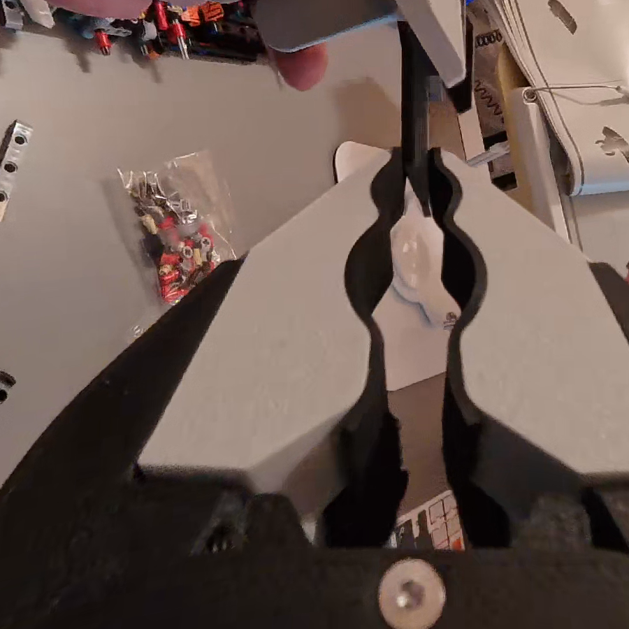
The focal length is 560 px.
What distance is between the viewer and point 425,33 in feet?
0.384

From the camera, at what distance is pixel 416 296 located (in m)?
0.537

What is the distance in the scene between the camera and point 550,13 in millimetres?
404

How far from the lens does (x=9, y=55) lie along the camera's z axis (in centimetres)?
31.1

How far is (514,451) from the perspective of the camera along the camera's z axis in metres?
0.069

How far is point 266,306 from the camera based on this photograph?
0.089 m

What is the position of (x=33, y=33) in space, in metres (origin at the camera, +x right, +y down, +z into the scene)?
(-0.152, -0.159, 0.320)

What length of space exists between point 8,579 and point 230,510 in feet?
0.067

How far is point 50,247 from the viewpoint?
318 millimetres

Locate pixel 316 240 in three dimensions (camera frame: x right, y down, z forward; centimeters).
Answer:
(0.1, -1.4, 10.0)

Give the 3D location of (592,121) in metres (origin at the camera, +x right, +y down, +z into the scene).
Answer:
(0.213, -0.149, 0.380)

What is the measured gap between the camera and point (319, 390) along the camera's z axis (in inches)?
3.01

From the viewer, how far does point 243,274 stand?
9.5 cm
